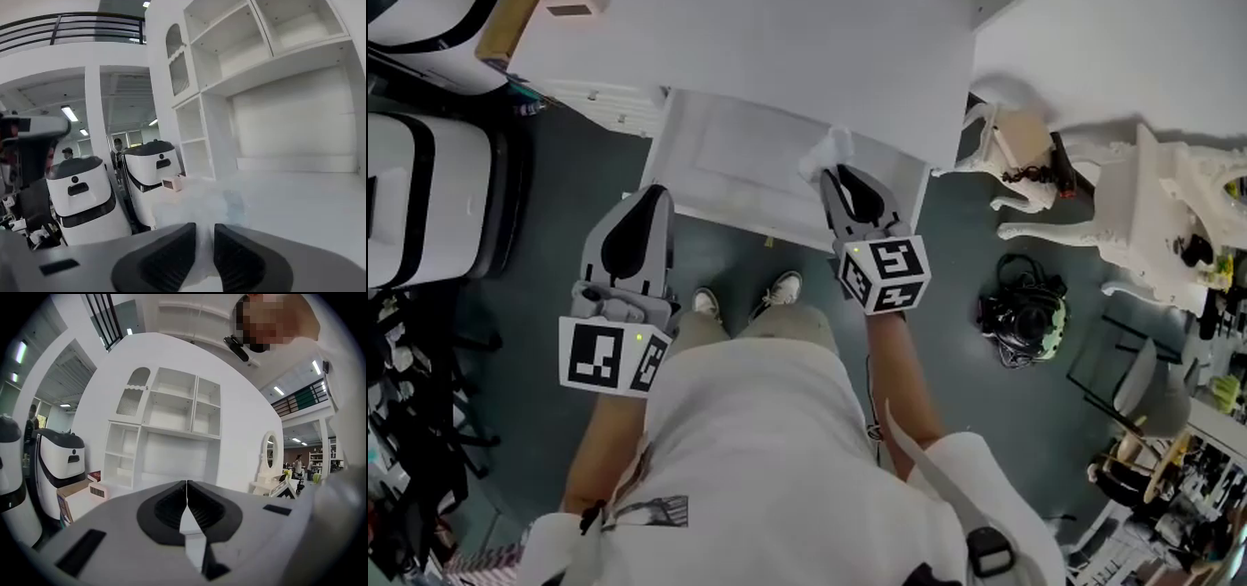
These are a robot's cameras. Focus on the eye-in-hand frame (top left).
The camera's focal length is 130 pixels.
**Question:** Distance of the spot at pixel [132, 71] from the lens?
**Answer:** roughly 84.0 inches

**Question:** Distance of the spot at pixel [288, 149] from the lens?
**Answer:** roughly 23.5 inches

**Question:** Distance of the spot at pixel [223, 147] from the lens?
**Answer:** roughly 30.6 inches

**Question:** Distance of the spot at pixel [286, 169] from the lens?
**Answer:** roughly 22.9 inches

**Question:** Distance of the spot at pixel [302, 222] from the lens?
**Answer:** roughly 8.7 inches

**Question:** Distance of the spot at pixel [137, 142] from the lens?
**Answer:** roughly 264.2 inches

